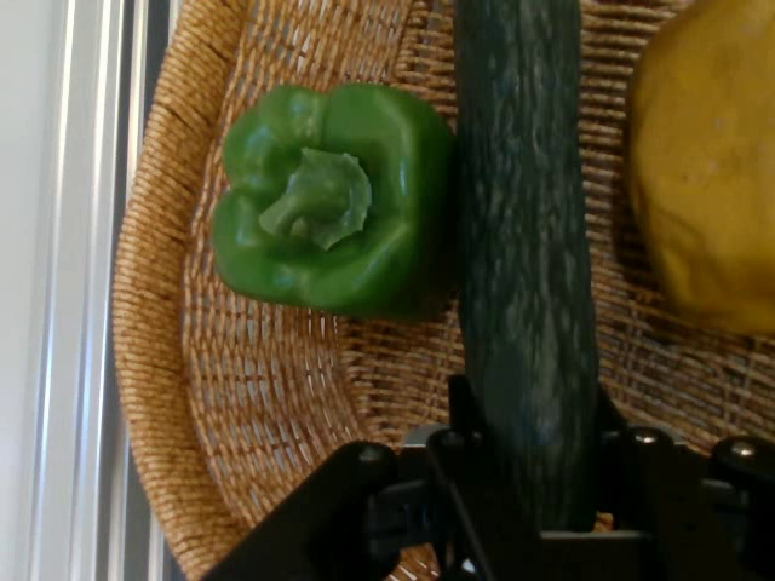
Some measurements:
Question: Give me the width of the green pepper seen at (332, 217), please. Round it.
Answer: 6 centimetres

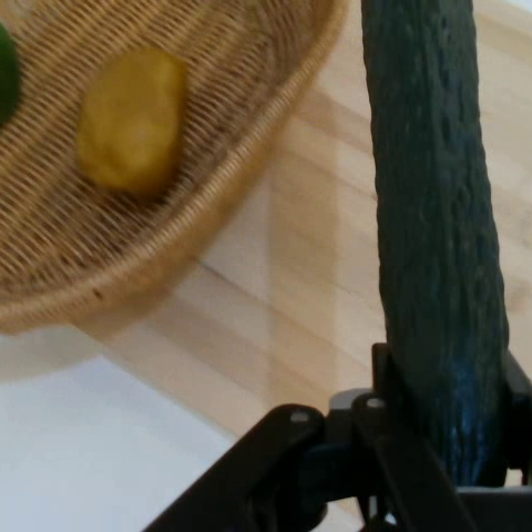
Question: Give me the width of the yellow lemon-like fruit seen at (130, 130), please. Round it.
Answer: 5 centimetres

